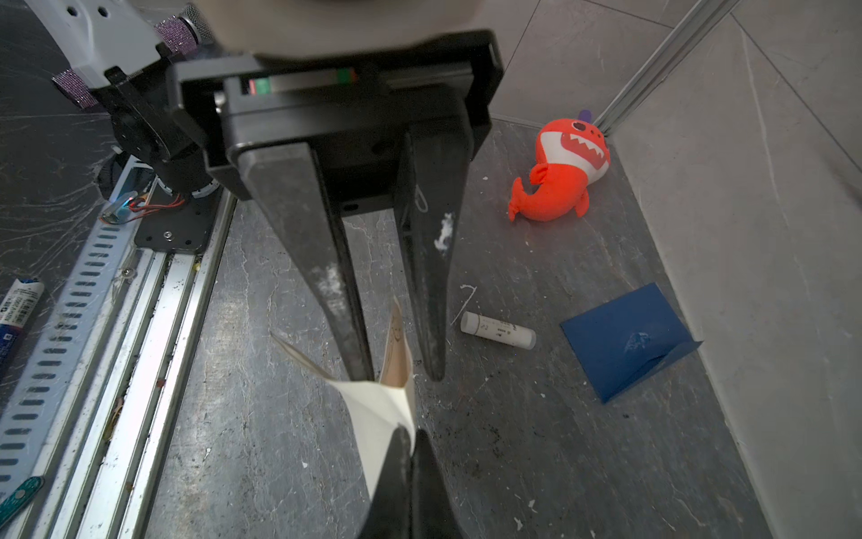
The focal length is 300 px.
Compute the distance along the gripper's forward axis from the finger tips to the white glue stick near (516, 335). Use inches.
Around 9.8 inches.
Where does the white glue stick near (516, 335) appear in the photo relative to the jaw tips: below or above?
Above.
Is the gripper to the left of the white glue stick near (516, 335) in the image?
Yes.
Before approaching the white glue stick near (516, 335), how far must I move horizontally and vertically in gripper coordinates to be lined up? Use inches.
Right by 5.4 inches; down by 6.2 inches.
